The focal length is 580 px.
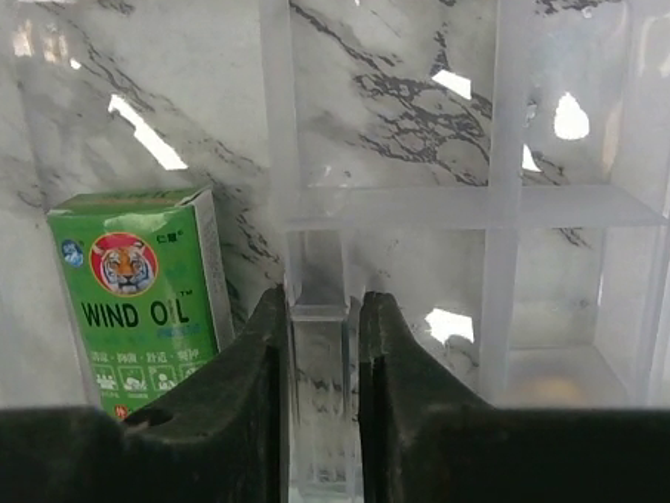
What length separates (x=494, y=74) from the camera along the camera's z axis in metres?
0.132

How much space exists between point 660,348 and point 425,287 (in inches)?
2.63

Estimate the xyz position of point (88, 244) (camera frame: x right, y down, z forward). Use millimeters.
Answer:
(-53, -2, 128)

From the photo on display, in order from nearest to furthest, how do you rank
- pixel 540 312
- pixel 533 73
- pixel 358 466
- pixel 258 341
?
pixel 258 341 → pixel 533 73 → pixel 540 312 → pixel 358 466

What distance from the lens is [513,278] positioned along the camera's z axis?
15.0cm

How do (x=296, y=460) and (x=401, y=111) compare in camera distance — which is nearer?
(x=401, y=111)

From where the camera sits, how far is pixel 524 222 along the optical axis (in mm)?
144

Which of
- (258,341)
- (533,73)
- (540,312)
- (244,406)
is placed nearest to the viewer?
(244,406)

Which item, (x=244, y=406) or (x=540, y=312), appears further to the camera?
(x=540, y=312)

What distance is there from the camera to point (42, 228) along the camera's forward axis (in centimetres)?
15.4

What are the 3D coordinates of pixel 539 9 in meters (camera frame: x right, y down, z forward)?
(0.046, -0.054, 0.126)

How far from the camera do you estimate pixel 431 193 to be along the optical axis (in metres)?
0.143

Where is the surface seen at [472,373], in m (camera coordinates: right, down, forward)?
(0.038, 0.034, 0.162)

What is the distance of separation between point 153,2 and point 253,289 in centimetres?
7.4

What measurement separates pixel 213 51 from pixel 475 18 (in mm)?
61

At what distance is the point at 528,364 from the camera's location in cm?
15.9

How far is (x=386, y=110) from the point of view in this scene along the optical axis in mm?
137

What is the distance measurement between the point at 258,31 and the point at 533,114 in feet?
0.220

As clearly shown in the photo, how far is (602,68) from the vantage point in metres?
0.130

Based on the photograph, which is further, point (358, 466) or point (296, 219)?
point (358, 466)

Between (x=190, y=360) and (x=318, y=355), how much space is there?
38mm

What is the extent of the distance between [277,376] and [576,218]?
3.56 inches

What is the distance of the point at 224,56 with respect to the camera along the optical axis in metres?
0.135
